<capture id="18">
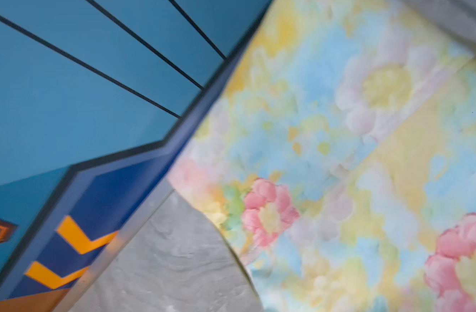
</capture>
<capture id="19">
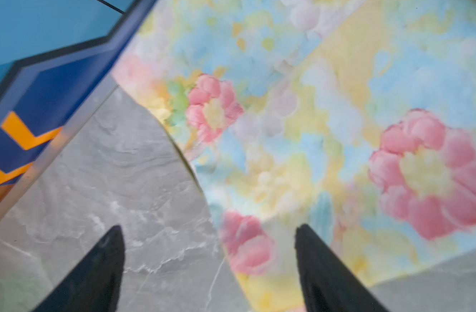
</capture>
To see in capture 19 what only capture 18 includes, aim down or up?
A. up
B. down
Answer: A.
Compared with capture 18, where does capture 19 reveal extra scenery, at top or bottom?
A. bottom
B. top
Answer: A.
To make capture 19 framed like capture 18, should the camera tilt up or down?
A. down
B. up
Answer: B.
